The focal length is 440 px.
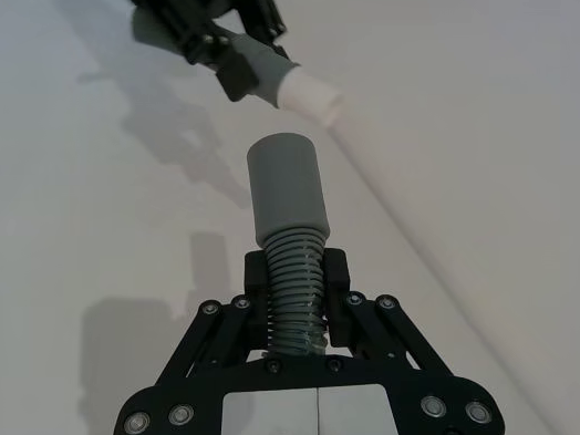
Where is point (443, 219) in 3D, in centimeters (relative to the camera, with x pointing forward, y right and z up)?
(46.2, 16.1, -0.2)

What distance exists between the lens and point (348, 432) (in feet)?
0.339

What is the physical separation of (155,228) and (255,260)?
0.188 meters

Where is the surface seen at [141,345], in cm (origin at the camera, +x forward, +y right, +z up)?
(27.1, -9.4, -8.1)

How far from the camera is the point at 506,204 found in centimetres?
41.3

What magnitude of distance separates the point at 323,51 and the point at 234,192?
22.2 centimetres

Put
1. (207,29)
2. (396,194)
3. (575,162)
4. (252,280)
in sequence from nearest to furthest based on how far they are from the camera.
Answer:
(252,280) → (207,29) → (575,162) → (396,194)

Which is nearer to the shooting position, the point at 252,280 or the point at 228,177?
the point at 252,280

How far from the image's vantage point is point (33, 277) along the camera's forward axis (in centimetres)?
27.2

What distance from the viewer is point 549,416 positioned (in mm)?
368

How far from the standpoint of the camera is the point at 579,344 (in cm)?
40.2

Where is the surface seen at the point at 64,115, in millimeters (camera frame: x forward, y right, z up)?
(367, -194, 88)

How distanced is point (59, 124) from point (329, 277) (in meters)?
0.305

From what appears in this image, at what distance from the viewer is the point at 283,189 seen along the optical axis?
0.166 m

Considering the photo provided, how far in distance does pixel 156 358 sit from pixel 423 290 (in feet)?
0.815

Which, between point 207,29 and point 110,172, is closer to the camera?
point 207,29

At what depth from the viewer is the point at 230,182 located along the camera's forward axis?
39.4cm

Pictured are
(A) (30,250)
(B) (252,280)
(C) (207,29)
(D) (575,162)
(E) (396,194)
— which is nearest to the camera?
(B) (252,280)

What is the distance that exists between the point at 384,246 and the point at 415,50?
196 millimetres

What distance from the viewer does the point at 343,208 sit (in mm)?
436

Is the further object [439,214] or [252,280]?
[439,214]

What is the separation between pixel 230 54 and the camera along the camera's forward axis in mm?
210

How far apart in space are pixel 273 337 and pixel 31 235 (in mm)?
220
